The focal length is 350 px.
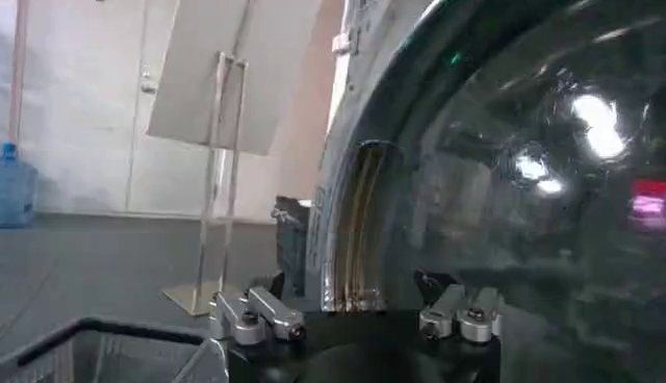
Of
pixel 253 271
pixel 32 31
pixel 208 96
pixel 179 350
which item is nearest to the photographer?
pixel 179 350

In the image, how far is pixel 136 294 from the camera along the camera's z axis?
4.990 feet

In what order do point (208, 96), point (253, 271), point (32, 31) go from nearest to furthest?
point (208, 96)
point (253, 271)
point (32, 31)

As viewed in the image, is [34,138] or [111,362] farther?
[34,138]

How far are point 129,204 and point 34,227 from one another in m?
0.86

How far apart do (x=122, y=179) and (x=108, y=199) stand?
0.22m

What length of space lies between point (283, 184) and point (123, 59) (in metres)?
1.86

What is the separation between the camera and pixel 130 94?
3152 millimetres

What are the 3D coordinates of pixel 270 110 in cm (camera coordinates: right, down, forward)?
(-34.1, -44.5, 175.4)

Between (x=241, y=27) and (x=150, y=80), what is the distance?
2.22 meters

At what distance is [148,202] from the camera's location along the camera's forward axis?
331.9 cm

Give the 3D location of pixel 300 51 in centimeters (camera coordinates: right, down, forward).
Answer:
(-18.4, -73.5, 172.4)

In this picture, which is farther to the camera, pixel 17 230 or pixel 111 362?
pixel 17 230

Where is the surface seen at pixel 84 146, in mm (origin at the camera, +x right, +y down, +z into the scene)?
(-2246, -463, 3036)

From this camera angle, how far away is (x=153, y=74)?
3215 millimetres

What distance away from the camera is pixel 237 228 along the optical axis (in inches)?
133.41

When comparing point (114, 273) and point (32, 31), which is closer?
point (114, 273)

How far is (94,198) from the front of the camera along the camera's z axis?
122.44 inches

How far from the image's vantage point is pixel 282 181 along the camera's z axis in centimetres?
366.5

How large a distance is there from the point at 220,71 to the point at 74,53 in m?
2.38

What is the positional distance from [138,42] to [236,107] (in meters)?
2.27

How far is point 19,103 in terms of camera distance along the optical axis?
9.132 feet

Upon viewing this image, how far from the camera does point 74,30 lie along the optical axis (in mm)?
2910
